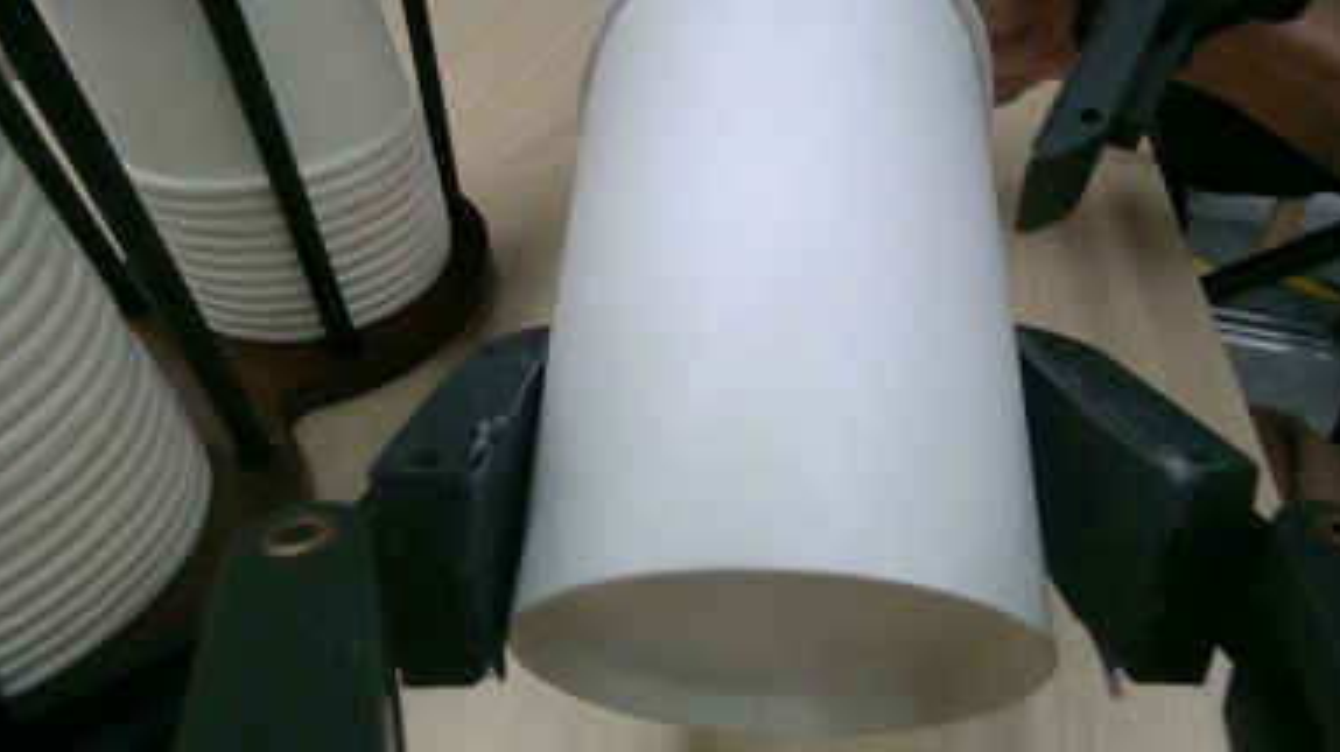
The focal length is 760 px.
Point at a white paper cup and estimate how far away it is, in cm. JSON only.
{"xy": [781, 571], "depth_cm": 5.7}
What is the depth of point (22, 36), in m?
0.110
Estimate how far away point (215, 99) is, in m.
0.159
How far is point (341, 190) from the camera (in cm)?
18.2
